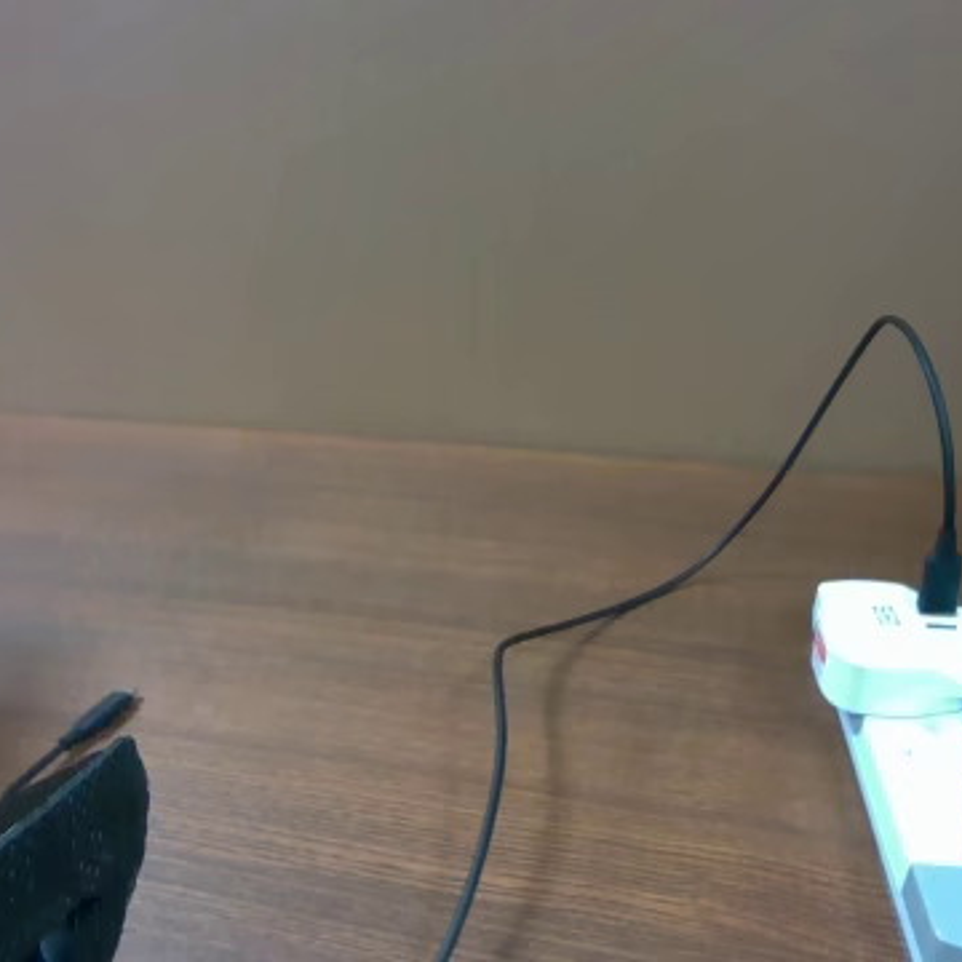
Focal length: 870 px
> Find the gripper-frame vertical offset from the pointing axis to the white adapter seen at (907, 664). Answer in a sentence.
In gripper coordinates, the vertical correction needed to align with the white adapter seen at (907, 664) is 13.0 cm down.
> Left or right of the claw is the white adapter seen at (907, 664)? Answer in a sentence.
Relative to my fingers, the white adapter seen at (907, 664) is on my right.
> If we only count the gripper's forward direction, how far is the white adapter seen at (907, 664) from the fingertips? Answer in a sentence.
Projected onto the approach axis, the distance from the fingertips to the white adapter seen at (907, 664) comes to 20.0 cm.
